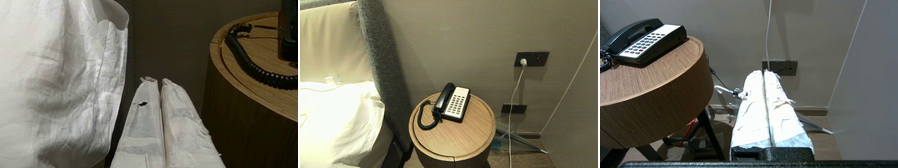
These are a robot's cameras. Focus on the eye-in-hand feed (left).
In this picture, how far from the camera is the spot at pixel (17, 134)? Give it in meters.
0.277
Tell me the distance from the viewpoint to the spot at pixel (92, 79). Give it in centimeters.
43.1
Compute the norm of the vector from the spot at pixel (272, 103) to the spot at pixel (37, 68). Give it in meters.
0.279
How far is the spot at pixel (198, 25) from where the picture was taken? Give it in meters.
0.770
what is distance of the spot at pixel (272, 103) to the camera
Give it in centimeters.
37.8
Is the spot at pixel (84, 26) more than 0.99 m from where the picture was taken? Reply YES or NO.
NO
